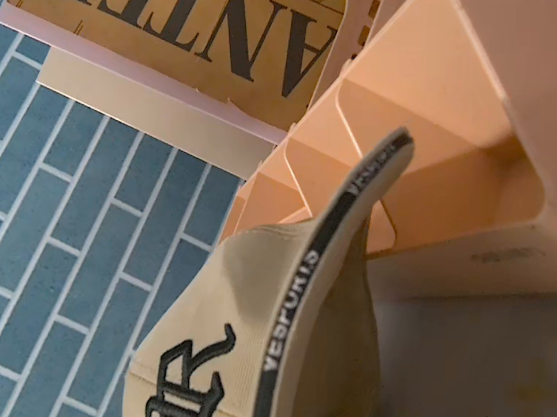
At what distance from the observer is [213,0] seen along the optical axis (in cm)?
34.5

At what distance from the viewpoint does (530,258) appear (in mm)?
174

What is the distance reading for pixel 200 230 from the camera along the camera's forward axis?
1.768ft

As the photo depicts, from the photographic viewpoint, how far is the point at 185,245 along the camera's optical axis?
20.94 inches

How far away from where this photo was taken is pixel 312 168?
30.4 centimetres

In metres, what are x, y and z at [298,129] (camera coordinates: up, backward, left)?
(0.043, -0.296, -0.010)

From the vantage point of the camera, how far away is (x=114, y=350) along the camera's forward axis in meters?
0.491

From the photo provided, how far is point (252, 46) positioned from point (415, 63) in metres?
0.162

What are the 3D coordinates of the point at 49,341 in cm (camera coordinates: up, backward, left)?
(-12.5, -47.4, 23.0)

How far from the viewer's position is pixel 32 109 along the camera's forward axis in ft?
1.669

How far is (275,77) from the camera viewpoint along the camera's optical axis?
1.116 feet

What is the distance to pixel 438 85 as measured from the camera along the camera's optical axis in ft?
0.697

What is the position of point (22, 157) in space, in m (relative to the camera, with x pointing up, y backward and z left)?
(0.049, -0.496, 0.272)
